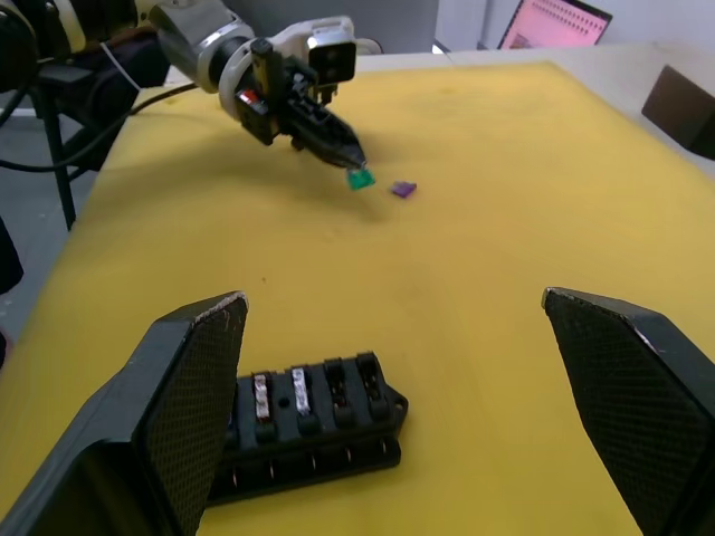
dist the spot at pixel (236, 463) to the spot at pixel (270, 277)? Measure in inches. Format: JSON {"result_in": 4.9}
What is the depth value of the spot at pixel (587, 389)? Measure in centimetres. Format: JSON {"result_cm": 8.7}
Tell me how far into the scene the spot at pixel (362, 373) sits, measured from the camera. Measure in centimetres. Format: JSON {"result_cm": 19.4}
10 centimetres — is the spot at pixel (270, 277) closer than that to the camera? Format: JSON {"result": false}
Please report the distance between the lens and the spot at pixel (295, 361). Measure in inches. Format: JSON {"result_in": 9.1}
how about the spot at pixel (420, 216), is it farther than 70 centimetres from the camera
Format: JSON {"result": false}
